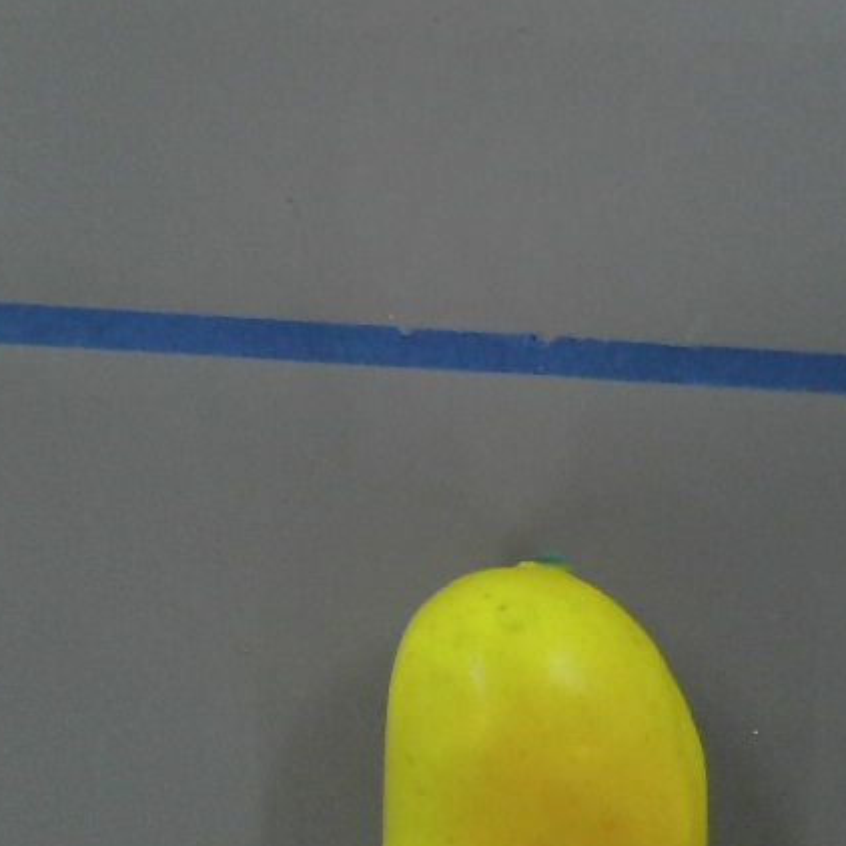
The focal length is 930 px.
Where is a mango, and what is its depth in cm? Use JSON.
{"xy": [544, 750], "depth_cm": 15.5}
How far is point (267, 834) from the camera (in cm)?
20.8
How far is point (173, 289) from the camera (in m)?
0.221
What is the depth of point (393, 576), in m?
0.214
